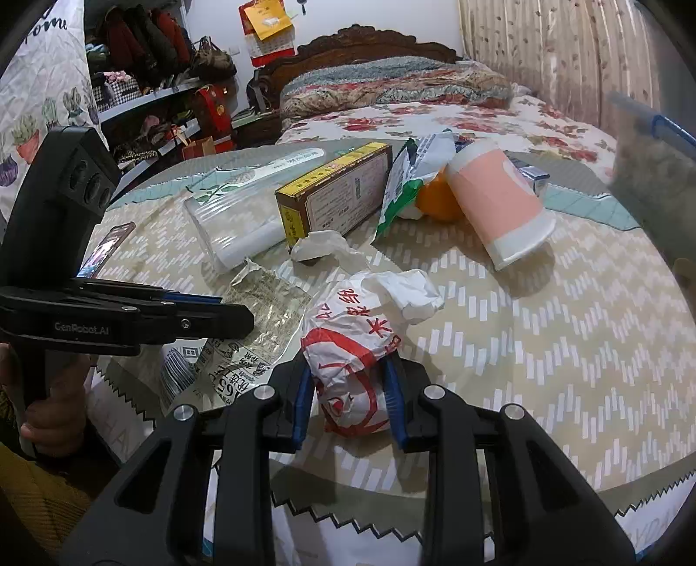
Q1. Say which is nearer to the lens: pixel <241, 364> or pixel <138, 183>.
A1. pixel <241, 364>

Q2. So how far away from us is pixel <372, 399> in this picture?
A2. 9.8 cm

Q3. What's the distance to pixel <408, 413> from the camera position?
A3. 7.2 cm

